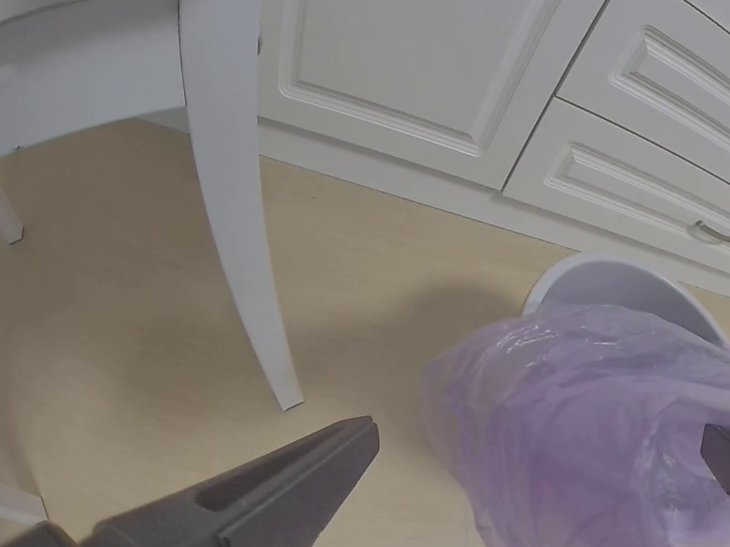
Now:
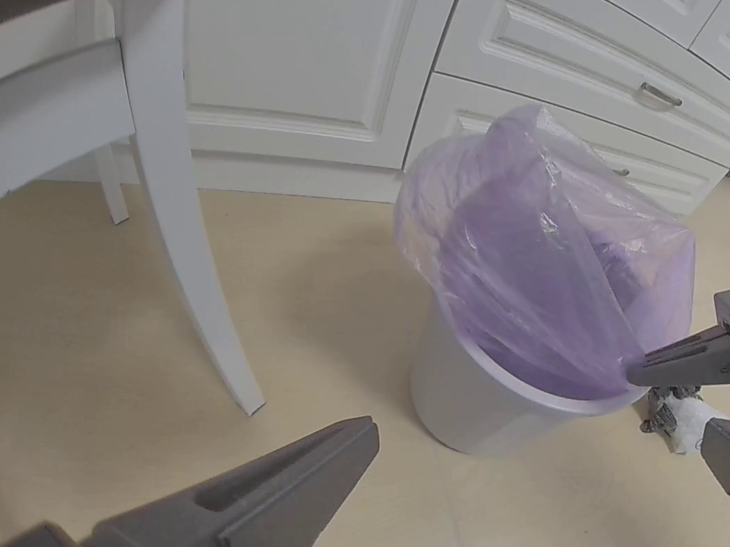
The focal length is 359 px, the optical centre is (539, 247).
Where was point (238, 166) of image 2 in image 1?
[336, 152]
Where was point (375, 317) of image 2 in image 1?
[440, 340]
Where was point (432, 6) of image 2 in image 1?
[566, 26]
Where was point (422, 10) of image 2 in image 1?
[554, 29]
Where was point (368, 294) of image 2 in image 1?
[438, 313]
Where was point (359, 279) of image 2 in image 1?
[432, 295]
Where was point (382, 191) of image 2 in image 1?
[475, 208]
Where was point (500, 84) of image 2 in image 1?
[622, 122]
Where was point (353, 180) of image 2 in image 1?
[449, 191]
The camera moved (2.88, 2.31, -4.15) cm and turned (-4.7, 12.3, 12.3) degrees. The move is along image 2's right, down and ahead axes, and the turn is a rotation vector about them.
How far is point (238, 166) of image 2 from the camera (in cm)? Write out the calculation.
In image 1: (336, 152)
Lens distortion: too large to triangulate
Depth by eye ≈ 44.4 cm
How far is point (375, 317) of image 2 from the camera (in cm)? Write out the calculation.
In image 1: (440, 340)
Lens distortion: too large to triangulate
Depth by eye ≈ 46.6 cm
